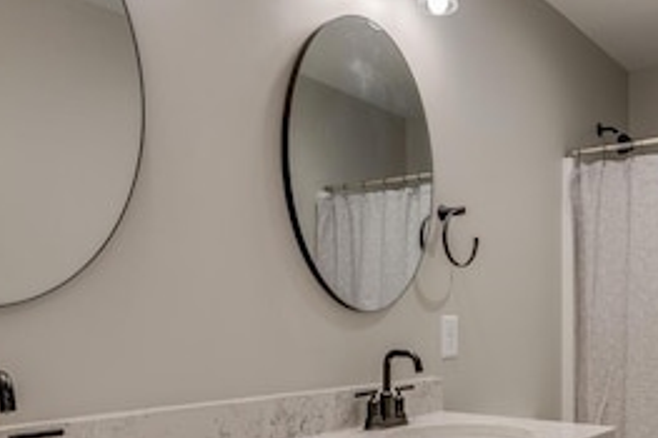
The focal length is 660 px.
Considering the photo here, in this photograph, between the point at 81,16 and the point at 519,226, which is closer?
the point at 81,16

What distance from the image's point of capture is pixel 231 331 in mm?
1470

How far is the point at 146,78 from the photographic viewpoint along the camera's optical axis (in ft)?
4.65

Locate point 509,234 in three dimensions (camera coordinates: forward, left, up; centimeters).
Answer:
(235, -66, -6)

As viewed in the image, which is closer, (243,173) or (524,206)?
(243,173)

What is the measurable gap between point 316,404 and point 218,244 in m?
0.44

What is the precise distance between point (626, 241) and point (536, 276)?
39 cm

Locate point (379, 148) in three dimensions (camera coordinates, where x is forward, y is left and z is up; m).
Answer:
(1.89, -0.15, 0.18)

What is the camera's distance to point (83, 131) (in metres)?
1.31

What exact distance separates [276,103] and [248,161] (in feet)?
0.55

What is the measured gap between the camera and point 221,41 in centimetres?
156

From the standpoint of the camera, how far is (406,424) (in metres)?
1.69

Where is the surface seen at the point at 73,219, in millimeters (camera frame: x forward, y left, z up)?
(1272, 429, -14)

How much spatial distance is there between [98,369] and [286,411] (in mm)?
429

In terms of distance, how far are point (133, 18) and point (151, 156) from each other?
10.0 inches

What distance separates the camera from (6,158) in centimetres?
122

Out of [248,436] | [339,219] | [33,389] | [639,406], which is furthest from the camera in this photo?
[639,406]

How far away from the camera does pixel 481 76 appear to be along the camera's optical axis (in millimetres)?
2286

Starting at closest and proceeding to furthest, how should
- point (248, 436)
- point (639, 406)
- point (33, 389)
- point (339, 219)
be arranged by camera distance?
point (33, 389) < point (248, 436) < point (339, 219) < point (639, 406)

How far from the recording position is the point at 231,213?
1.51m

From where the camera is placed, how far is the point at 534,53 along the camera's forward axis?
2572mm

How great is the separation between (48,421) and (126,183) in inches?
17.5

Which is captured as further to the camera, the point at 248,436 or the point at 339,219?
the point at 339,219
